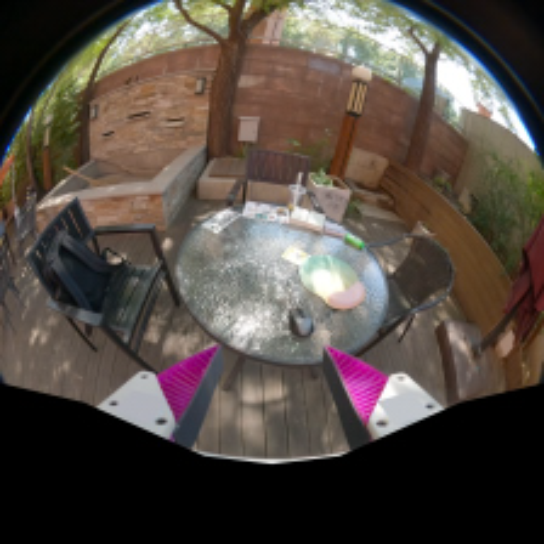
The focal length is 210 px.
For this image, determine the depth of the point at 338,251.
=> 84.6 centimeters.
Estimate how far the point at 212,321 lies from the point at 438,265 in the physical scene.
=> 127.4 centimeters.
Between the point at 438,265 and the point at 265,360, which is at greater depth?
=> The point at 438,265.
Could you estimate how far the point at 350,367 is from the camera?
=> 11.5 centimeters.
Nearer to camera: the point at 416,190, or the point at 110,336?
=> The point at 110,336.
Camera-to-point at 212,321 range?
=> 54.0 centimeters.
